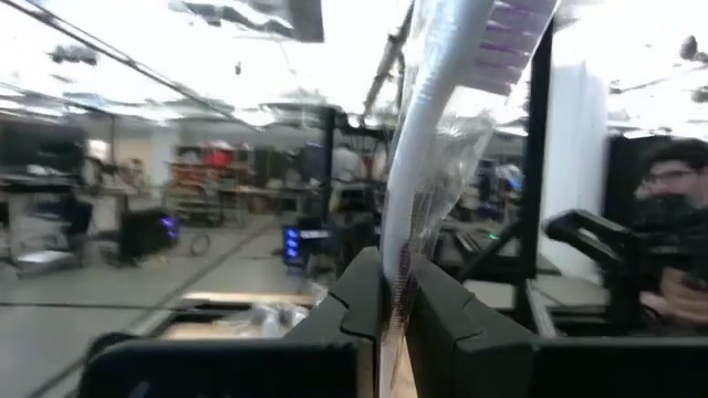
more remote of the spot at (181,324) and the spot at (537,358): spot at (181,324)
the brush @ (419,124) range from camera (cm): 8
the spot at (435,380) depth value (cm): 7
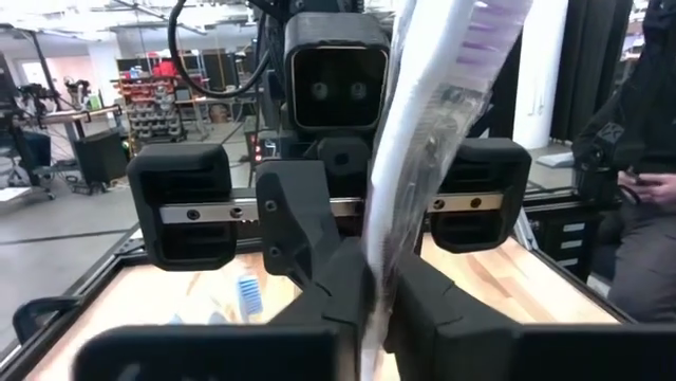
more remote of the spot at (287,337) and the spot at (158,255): spot at (158,255)
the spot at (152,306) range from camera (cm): 58
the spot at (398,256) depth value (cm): 9
